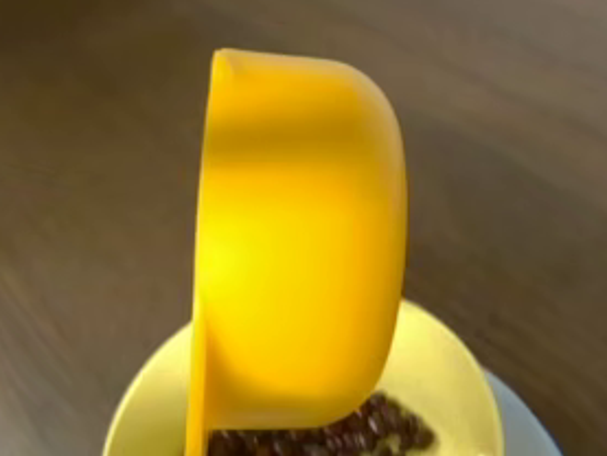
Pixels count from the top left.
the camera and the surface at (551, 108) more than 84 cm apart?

No

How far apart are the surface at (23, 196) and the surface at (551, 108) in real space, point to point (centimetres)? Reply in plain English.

distance from the surface at (23, 196) to the surface at (551, 108) is roughly 32.8 cm

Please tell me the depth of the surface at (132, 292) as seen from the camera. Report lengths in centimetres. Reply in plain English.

The camera is separated from the surface at (132, 292) by 38.1 cm.

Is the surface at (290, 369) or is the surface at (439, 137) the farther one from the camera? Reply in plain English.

From the camera's viewpoint, the farther of the surface at (290, 369) and the surface at (439, 137) is the surface at (439, 137).

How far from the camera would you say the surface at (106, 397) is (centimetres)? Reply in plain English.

The camera sees the surface at (106, 397) at a depth of 33.5 cm.

